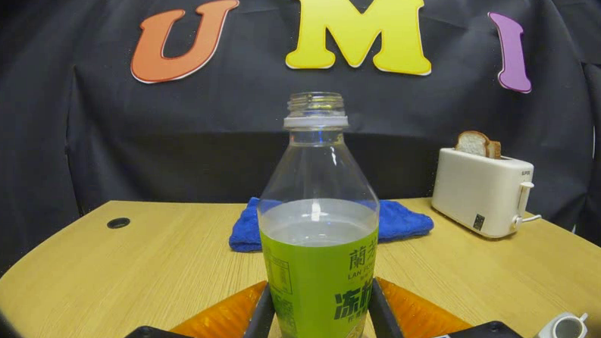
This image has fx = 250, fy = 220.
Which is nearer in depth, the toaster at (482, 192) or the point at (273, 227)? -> point at (273, 227)
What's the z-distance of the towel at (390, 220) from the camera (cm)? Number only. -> 37.5
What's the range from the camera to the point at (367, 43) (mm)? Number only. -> 475
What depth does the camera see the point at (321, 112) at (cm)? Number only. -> 10.6
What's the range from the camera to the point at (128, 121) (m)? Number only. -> 0.492
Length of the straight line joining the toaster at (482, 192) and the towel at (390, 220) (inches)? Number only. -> 7.1
